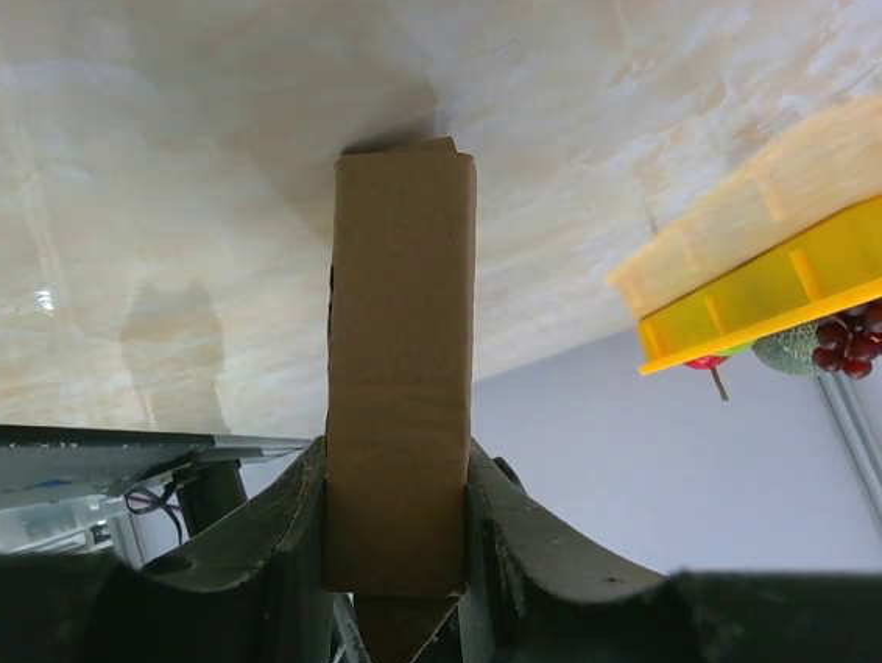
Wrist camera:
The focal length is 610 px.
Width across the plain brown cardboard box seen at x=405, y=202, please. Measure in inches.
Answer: 1.1
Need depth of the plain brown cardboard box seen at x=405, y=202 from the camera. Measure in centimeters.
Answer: 11.6
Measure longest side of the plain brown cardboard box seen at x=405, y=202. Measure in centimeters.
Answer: 8.6
